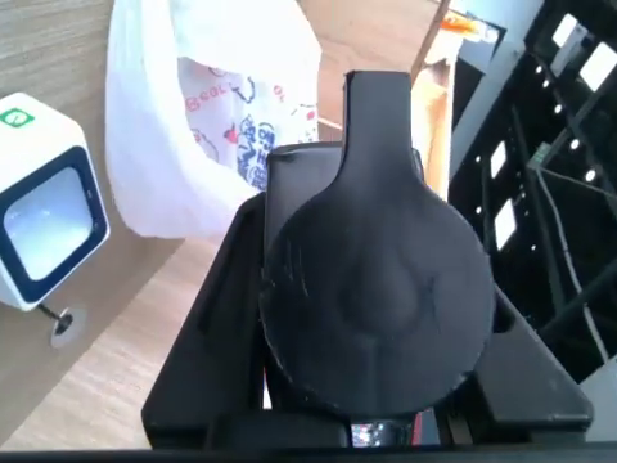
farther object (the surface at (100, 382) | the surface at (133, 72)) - the surface at (100, 382)
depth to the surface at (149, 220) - 19 inches
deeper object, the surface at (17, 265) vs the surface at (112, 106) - the surface at (112, 106)
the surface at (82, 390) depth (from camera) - 20 inches
